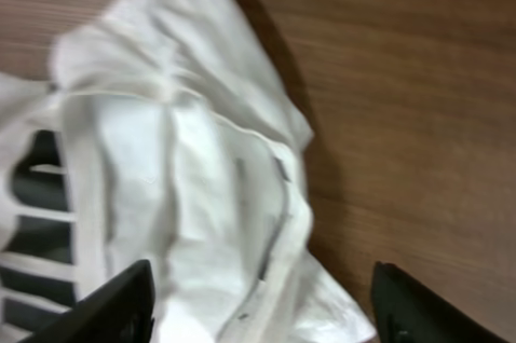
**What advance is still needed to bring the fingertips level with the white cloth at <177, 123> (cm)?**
10.3

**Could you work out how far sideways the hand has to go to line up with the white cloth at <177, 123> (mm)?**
left by 50

